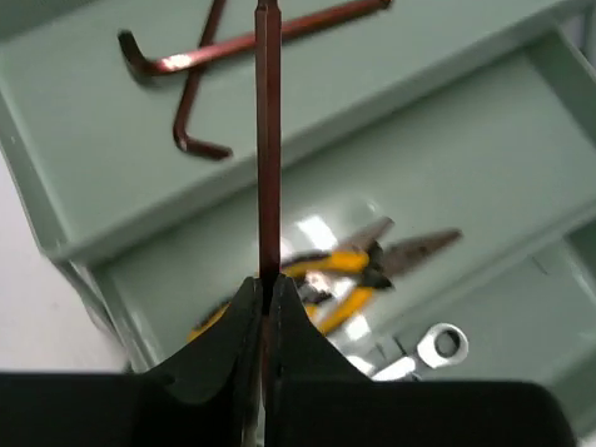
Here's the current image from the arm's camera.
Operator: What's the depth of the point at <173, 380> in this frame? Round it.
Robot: 7 centimetres
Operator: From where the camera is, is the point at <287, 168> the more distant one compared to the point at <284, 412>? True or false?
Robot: true
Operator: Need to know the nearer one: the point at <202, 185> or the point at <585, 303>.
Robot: the point at <202, 185>
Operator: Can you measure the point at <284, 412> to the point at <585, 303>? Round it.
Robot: 52 centimetres
